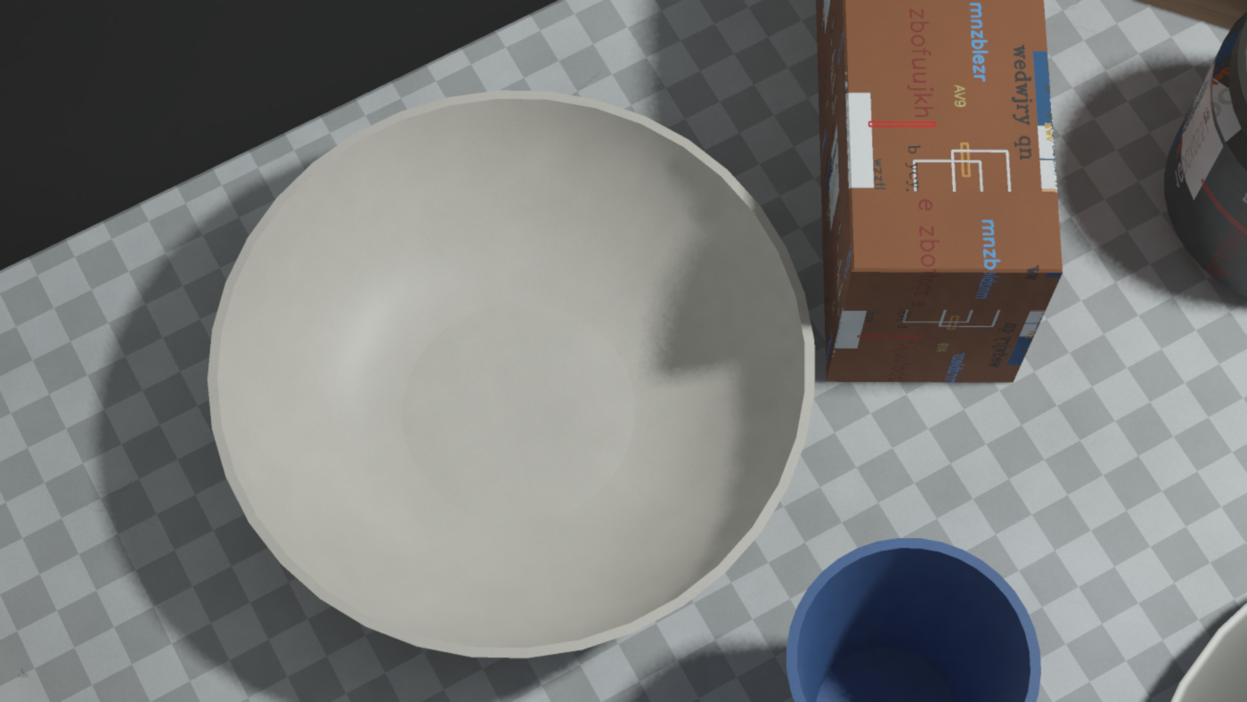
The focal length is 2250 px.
- the bowl @ [511, 374] distance to camera: 742 millimetres.
- the bowl @ [511, 374] to the point at [851, 680] dist: 149 millimetres.
- distance from camera to the point at [851, 680]: 704 millimetres.
- distance camera to the point at [1175, 13]: 794 millimetres.
